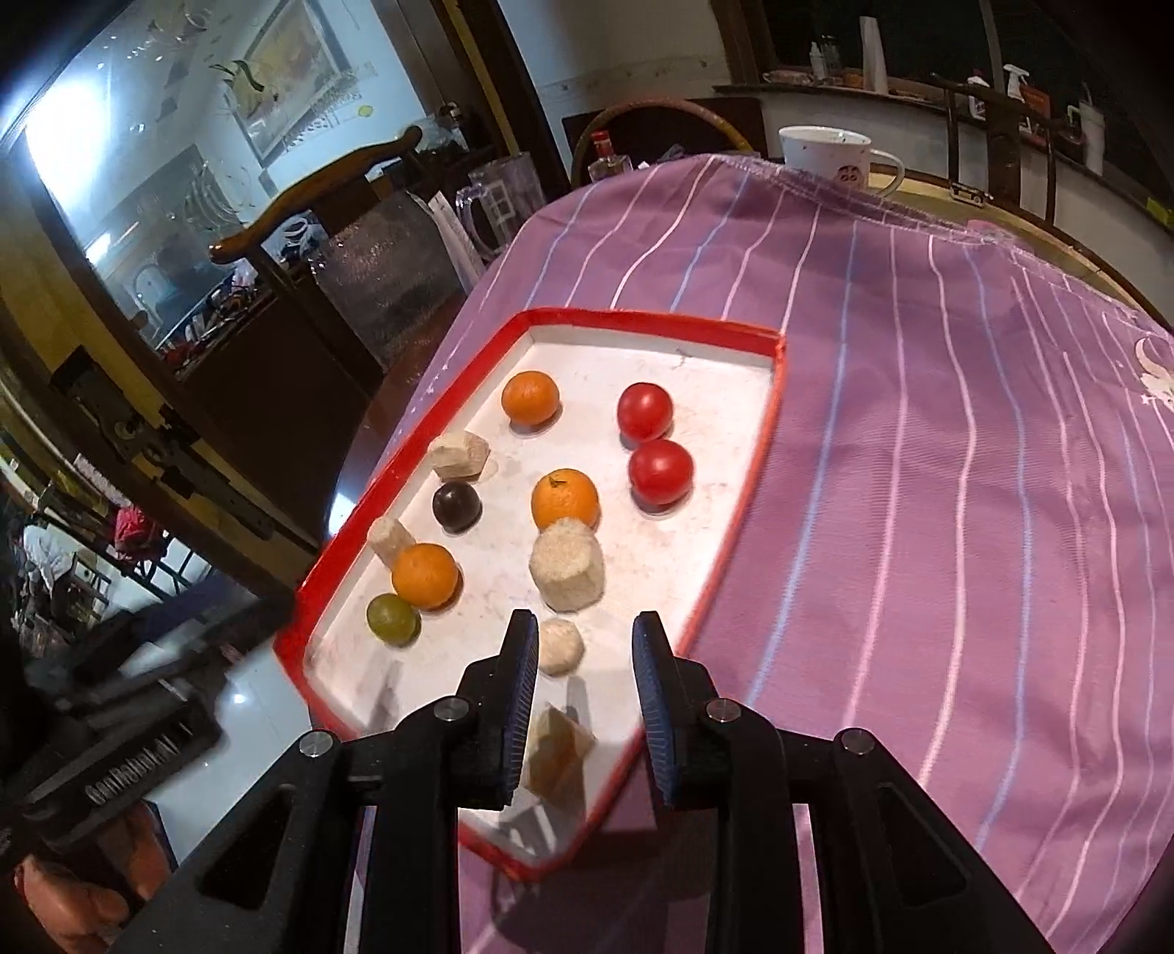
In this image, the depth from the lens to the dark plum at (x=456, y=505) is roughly 24.1 cm.
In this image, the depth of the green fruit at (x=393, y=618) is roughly 21.0 cm.
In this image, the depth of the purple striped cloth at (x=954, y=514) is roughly 16.8 cm.
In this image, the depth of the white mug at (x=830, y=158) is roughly 28.7 cm.
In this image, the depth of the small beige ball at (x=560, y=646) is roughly 18.2 cm.
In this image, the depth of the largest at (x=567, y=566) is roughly 18.7 cm.
